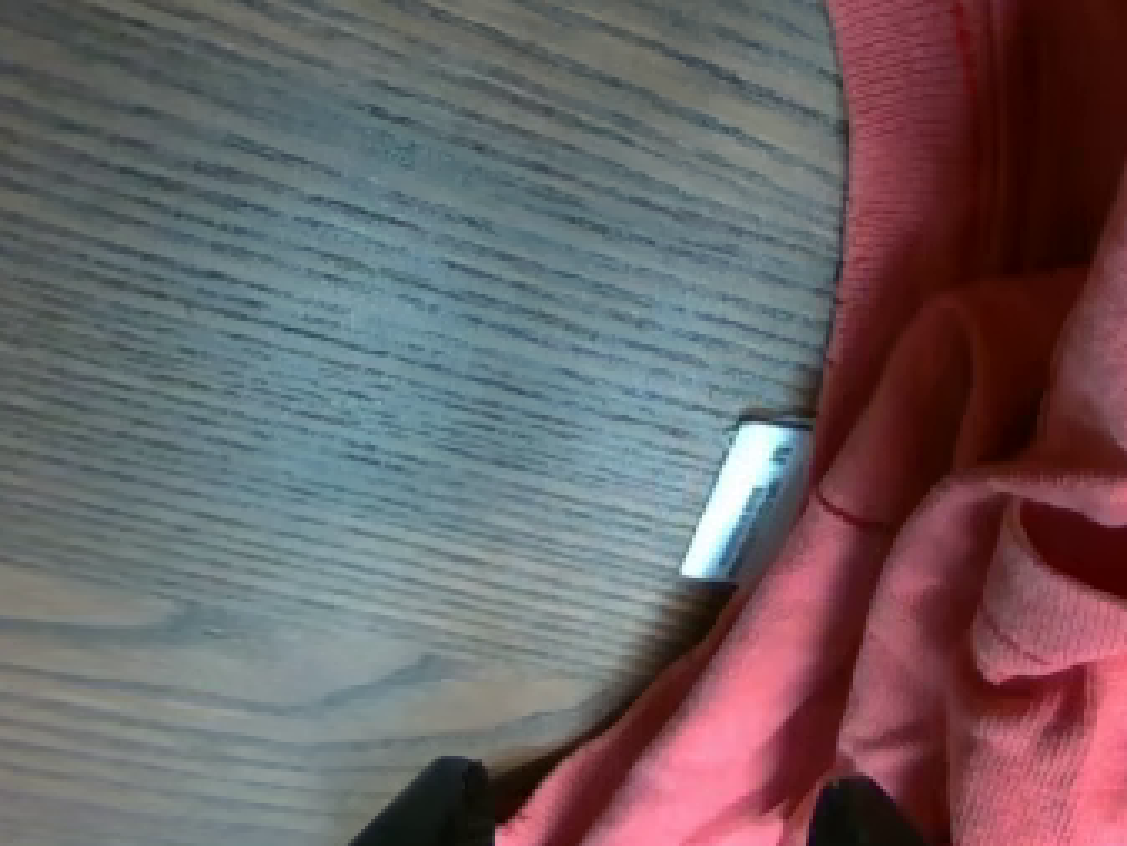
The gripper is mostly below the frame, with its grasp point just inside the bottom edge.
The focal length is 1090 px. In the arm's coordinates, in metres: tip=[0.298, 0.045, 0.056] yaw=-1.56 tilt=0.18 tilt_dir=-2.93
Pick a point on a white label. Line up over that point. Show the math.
White label: at (757, 496)
Going straight down, the gripper lands at: (636, 389)
Offset right in the picture ≈ 0.018 m
Offset up in the picture ≈ -0.019 m
Picture right, in the arm's axes = (cos(yaw), sin(yaw)) = (cos(-1.56), sin(-1.56)) = (0.011, -1.000)
Picture up, in the arm's axes = (-sin(yaw), cos(yaw)) = (1.000, 0.011)
Move = offset right · picture right + offset up · picture up = 0.018 · (0.011, -1.000) + (-0.019) · (1.000, 0.011) = (-0.019, -0.018) m
New position = tip + move = (0.298, 0.045) + (-0.019, -0.018) = (0.279, 0.027) m
Distance to move = √((-0.019)² + (-0.018)²) = 0.026 m
Already lined up (within 0.02 m)? 0.026 ≥ 0.02, so no
